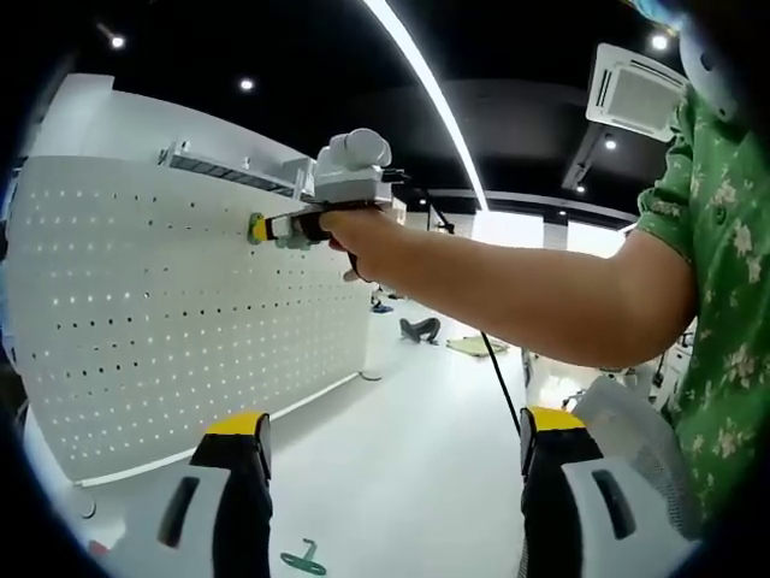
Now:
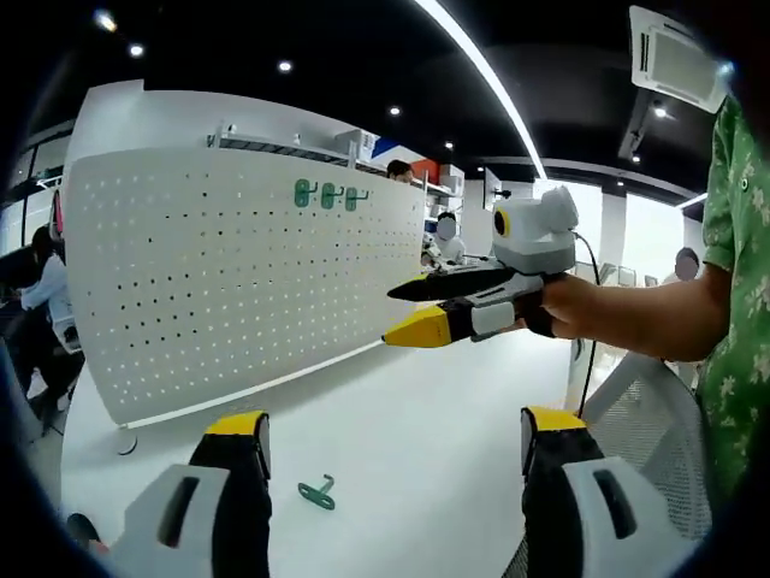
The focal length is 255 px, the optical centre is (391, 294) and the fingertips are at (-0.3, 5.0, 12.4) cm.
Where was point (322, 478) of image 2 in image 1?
[303, 543]
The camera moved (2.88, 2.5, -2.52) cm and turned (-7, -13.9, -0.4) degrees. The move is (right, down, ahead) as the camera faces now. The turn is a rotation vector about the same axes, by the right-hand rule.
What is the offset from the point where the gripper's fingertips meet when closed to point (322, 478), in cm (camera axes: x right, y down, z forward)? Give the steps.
In image 1: (303, 543)
Lens distortion: too large to triangulate
Estimated depth ≈ 22.7 cm
Right of the camera ≈ -7.9 cm
Down from the camera ≈ 20.9 cm
From the fingertips = (right, down, depth) - fingertips = (-7.9, 20.9, 22.7) - (-0.3, 5.0, 12.4) = (-7.6, 15.9, 10.3) cm
Between the fingers? no
